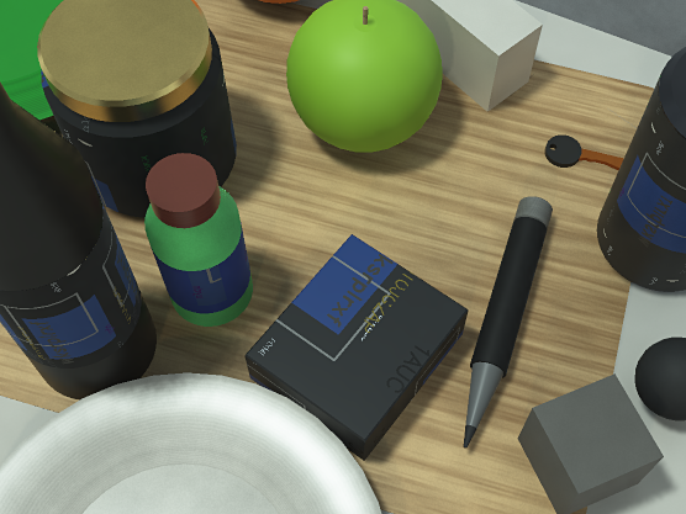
Is the bottle at <9, 195> in excess of 10cm from the lens? (Y/N) Y.
Is the ball at <679, 379> in excess of 68cm from the lens? (Y/N) N.
Is the block at <468, 22> in excess of 33cm from the lens? (Y/N) Y.
Is the surface at <564, 141> in excess of 40cm from the lens? (Y/N) Y.
